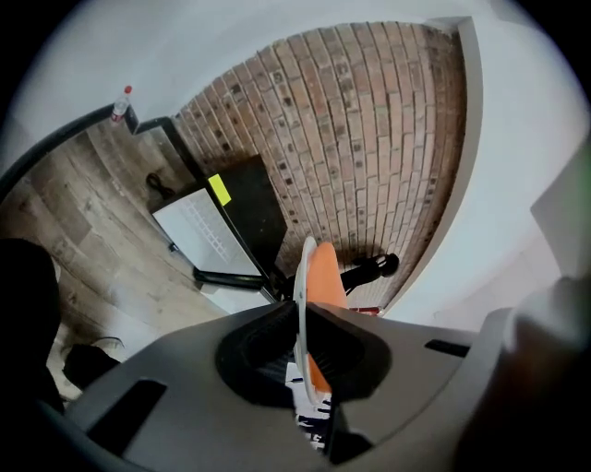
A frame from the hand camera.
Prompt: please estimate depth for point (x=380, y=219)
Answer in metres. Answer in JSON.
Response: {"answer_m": 0.790}

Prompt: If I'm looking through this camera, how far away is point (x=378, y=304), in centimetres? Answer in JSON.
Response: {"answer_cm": 206.8}

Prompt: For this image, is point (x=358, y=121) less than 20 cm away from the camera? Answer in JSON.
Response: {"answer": false}

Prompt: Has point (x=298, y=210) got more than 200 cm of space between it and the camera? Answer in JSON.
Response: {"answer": false}

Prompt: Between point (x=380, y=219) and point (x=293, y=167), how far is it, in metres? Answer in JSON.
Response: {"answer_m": 0.607}

